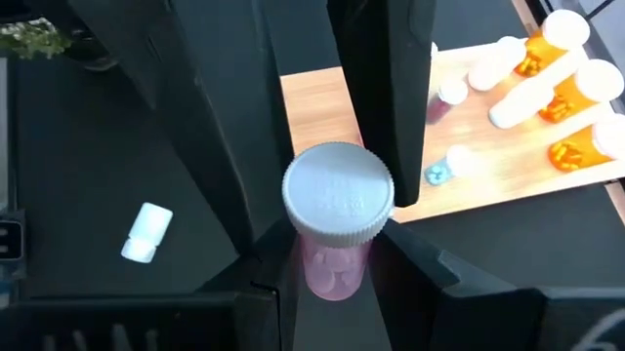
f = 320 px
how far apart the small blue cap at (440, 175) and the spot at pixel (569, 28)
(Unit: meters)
0.203
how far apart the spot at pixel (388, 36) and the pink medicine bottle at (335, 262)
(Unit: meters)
0.060
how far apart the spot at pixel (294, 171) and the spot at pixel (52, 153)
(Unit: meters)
0.451
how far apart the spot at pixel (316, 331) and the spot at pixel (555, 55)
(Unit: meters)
0.403
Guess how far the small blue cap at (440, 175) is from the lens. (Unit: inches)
13.0
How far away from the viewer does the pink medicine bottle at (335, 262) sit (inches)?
3.6
